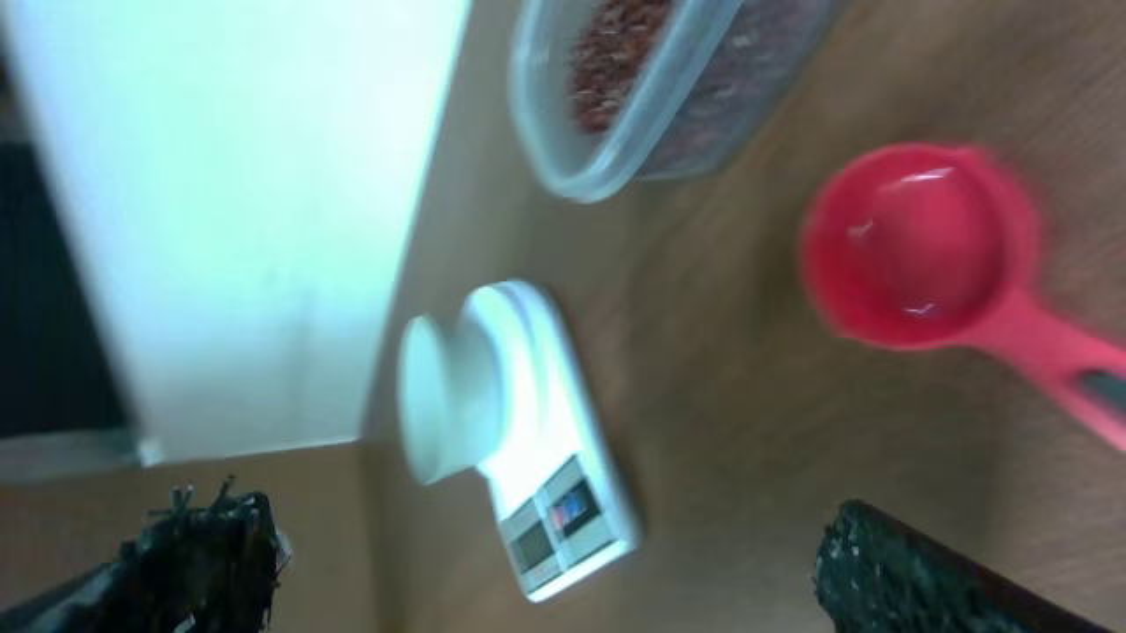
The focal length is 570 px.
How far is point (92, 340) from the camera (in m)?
0.794
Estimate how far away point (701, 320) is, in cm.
27.9
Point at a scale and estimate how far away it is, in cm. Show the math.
Location: (495, 401)
Edges: (459, 320), (560, 590)
Span in the image = √((560 - 459)² + (590 - 320)²) = 288 px
Actual span ≈ 19.9 cm
Depth = focal length · actual span / span in the image = 570 · 19.9 / 288 = 39.4 cm
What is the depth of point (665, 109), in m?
0.201
